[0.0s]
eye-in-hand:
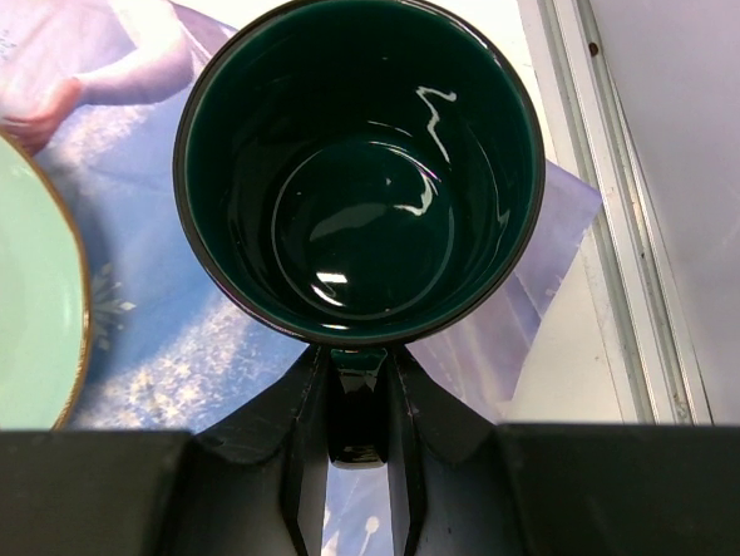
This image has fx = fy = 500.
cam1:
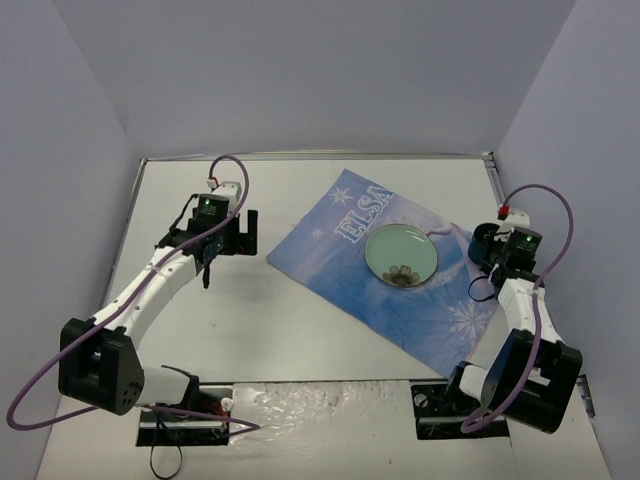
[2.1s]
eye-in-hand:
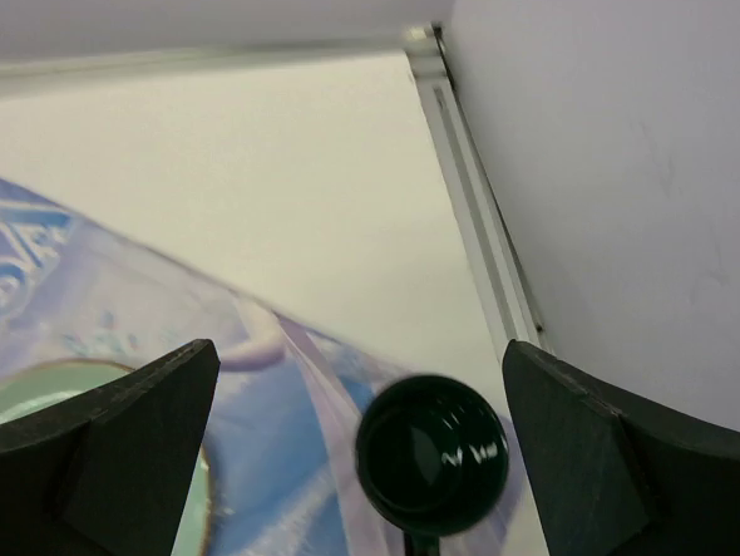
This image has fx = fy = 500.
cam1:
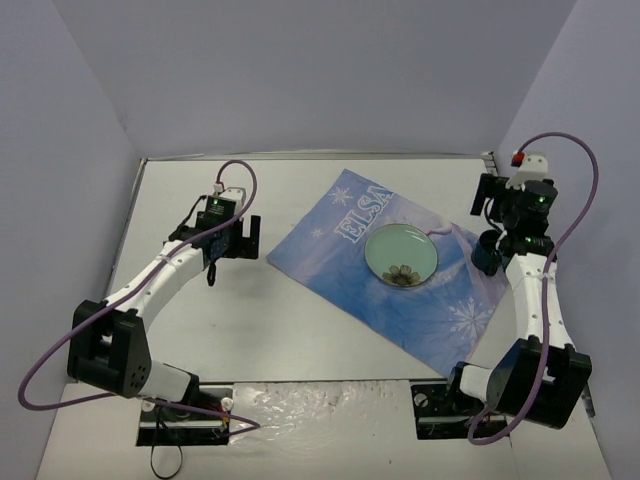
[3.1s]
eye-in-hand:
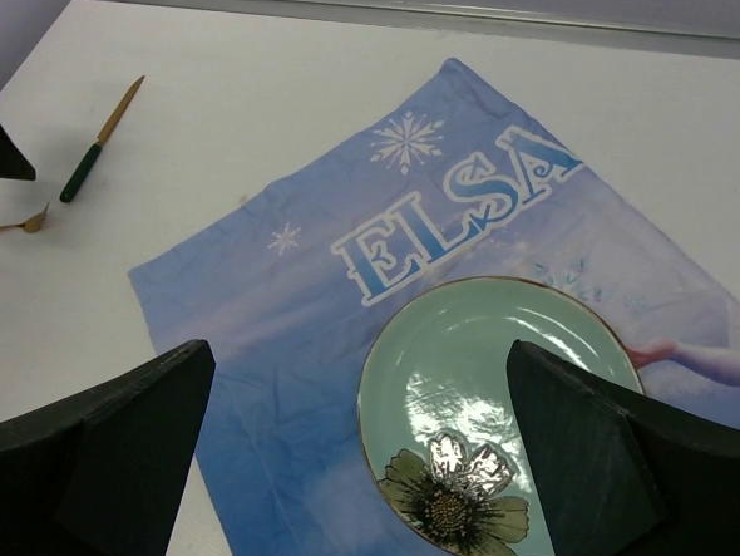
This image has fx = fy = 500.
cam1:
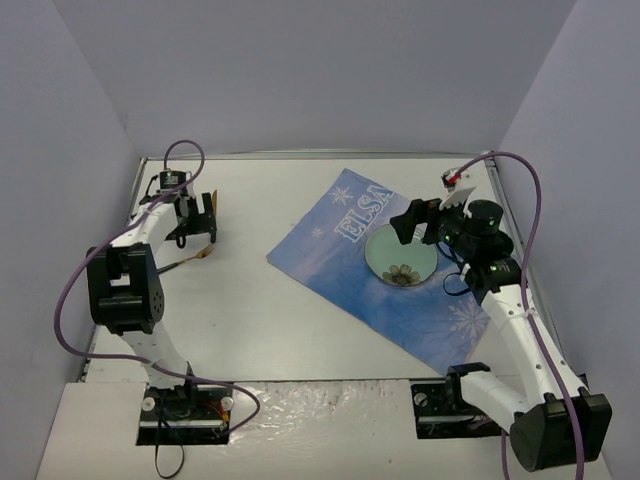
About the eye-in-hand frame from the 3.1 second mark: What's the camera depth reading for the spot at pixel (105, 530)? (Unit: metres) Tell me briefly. I'd estimate 0.088 metres.
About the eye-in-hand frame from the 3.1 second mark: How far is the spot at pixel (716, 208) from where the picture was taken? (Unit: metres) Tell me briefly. About 0.387 metres.
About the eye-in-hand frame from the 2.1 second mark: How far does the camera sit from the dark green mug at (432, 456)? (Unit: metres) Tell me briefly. About 0.341 metres from the camera.
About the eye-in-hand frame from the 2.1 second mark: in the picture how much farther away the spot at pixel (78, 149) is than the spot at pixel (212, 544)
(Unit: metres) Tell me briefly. Close to 0.107 metres.
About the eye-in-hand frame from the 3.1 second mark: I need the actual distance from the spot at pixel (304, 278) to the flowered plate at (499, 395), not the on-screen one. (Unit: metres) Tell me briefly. They're about 0.194 metres apart.
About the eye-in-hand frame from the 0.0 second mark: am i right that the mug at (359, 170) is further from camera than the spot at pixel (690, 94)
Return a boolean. false
